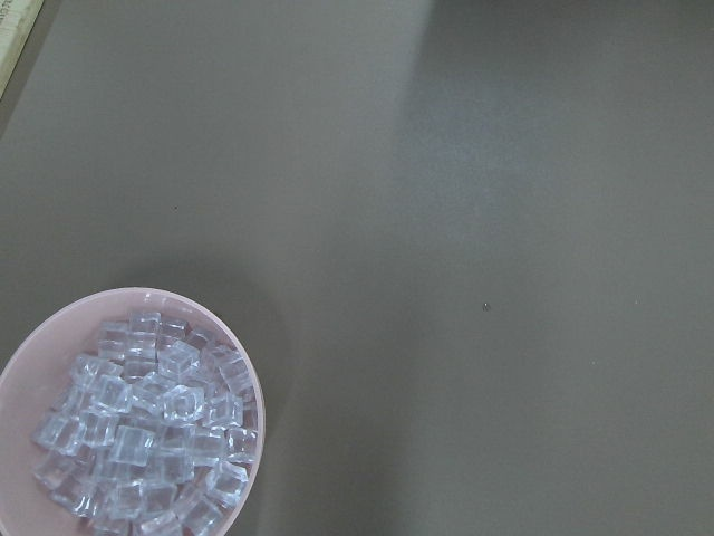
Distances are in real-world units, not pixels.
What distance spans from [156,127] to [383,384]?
33.4 centimetres

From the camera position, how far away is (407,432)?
1.398ft

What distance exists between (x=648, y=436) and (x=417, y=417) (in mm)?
183

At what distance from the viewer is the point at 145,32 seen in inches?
21.36

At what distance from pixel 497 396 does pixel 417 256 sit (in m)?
0.137

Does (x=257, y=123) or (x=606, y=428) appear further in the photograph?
(x=257, y=123)

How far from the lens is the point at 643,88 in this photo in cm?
48.2

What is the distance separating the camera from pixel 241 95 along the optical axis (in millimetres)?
515

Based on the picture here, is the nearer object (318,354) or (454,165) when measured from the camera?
(318,354)

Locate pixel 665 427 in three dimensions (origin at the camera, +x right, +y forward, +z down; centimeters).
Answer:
(24.5, 41.1, 12.8)

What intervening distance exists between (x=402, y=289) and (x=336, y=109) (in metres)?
0.189

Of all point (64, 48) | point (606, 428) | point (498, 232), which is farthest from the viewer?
point (64, 48)

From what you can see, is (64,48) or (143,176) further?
(64,48)

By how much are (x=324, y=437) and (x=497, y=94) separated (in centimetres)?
35.2

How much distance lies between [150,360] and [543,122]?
0.402m

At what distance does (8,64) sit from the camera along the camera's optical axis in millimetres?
534

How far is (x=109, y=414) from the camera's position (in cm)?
38.4

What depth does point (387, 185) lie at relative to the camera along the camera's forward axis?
0.479m

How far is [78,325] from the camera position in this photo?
396 mm

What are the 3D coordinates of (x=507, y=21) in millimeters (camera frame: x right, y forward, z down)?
(147, 511, -243)

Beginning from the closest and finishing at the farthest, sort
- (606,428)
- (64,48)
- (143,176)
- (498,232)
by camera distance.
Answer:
(606,428) → (498,232) → (143,176) → (64,48)

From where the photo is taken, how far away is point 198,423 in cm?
38.2

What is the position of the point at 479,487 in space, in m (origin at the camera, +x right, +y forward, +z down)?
(0.096, 0.412, 0.176)
